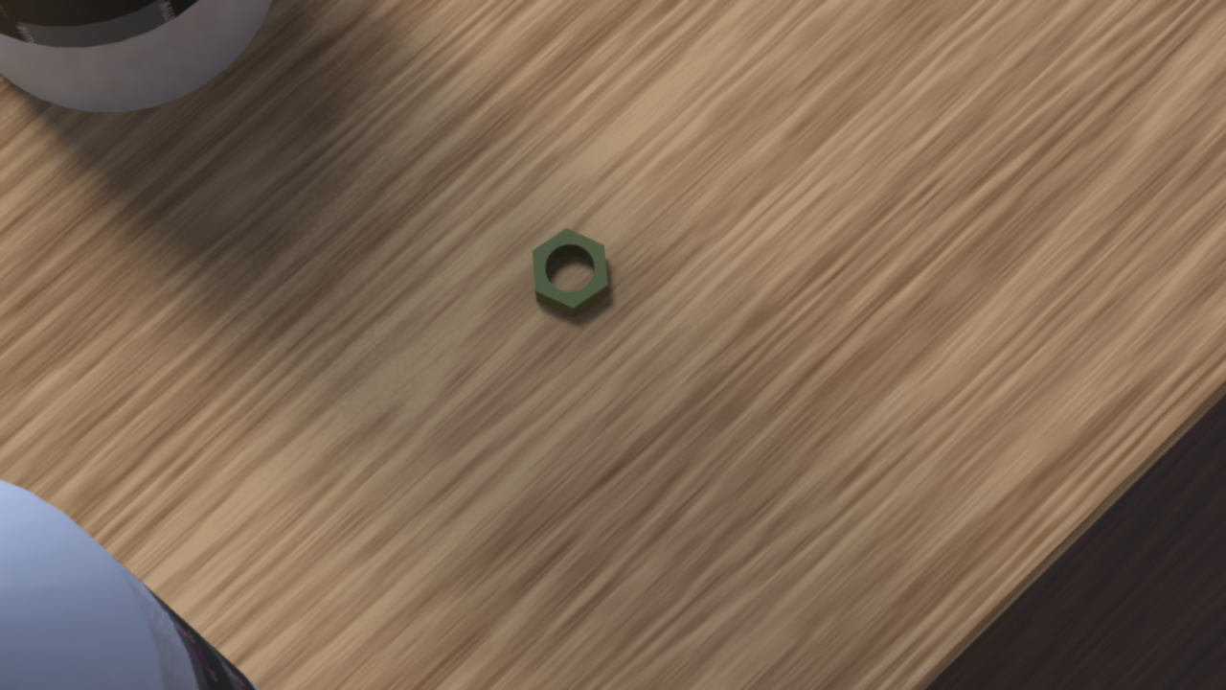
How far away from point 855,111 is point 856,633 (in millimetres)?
120

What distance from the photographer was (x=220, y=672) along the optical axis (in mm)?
427

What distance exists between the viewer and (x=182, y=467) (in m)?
0.547

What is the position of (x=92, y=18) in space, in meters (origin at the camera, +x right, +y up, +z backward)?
(-0.108, 0.068, -0.516)

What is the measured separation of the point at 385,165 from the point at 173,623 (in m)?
0.196

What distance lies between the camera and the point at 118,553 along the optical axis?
0.542 metres

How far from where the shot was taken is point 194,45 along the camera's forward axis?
21.61 inches

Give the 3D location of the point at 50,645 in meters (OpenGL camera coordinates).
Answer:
(-0.074, -0.039, -0.327)

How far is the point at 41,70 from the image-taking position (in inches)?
21.49

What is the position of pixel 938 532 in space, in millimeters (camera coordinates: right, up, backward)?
(71, -41, -543)

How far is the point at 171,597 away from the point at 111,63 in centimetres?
11.6

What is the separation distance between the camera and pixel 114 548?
0.542 metres

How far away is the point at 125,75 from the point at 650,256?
123mm

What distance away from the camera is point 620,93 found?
0.569m

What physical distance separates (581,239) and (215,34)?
9.3cm

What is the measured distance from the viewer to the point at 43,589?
0.332 m

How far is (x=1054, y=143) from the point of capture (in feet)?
1.858

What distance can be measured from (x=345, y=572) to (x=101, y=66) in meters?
0.122
